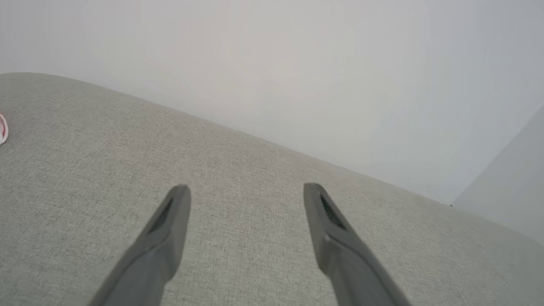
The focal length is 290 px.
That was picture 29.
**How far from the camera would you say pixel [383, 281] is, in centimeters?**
Around 6.5 centimetres.

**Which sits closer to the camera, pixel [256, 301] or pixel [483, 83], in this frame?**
Pixel [256, 301].

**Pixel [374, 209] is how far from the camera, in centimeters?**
Around 36.9 centimetres.

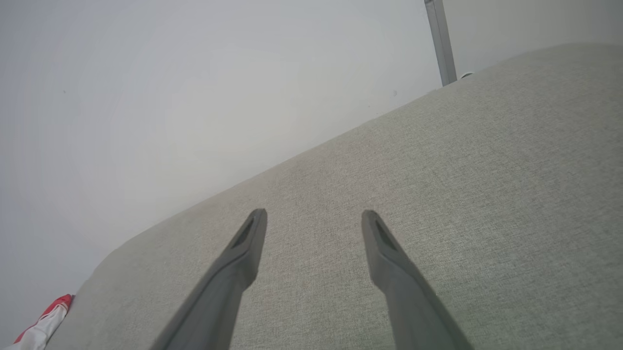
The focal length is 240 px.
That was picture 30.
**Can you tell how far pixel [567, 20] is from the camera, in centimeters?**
Around 52.9 centimetres.

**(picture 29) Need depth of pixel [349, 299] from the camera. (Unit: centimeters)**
Around 6.5 centimetres.

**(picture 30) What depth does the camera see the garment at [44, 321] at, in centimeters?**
Around 43.6 centimetres.

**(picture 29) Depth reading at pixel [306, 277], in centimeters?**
Around 24.8 centimetres.

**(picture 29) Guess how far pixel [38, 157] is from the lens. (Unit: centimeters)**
Around 24.6 centimetres.

